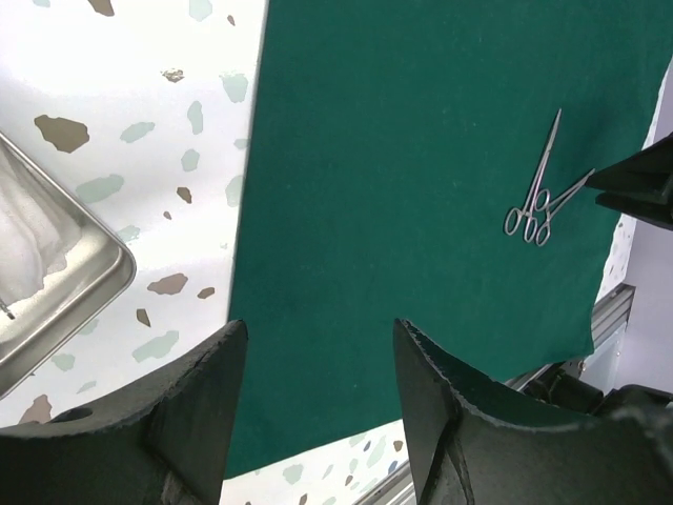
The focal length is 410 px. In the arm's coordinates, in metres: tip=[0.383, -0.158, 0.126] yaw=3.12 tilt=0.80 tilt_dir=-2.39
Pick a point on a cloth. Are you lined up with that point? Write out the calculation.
Cloth: pixel (405, 113)
Going straight down, the gripper lands at: (210, 248)
Offset right in the image ≈ 0.149 m
Offset up in the image ≈ 0.075 m
Image right, in the arm's axes = (cos(yaw), sin(yaw)) = (cos(3.12), sin(3.12)) = (-1.000, 0.022)
Image up, in the arm's axes = (-sin(yaw), cos(yaw)) = (-0.022, -1.000)
Move = offset right * image right + offset up * image up = 0.149 * (-1.000, 0.022) + 0.075 * (-0.022, -1.000) = (-0.151, -0.072) m
Goal = tip + move = (0.383, -0.158) + (-0.151, -0.072) = (0.232, -0.230) m
Distance to move = sqrt((-0.151)^2 + (-0.072)^2) = 0.167 m
Lined up (within 0.02 m)? 0.167 >= 0.02, so no
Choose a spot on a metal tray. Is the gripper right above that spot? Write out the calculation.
Metal tray: pixel (99, 273)
Going straight down, the gripper lands at: (210, 248)
Offset right in the image ≈ -0.057 m
Offset up in the image ≈ -0.003 m
Image right, in the arm's axes = (cos(yaw), sin(yaw)) = (cos(3.12), sin(3.12)) = (-1.000, 0.022)
Image up, in the arm's axes = (-sin(yaw), cos(yaw)) = (-0.022, -1.000)
Move = offset right * image right + offset up * image up = -0.057 * (-1.000, 0.022) + (-0.003) * (-0.022, -1.000) = (0.057, 0.002) m
Goal = tip + move = (0.383, -0.158) + (0.057, 0.002) = (0.440, -0.156) m
Distance to move = sqrt(0.057^2 + 0.002^2) = 0.057 m
Lined up (within 0.02 m)? 0.057 >= 0.02, so no
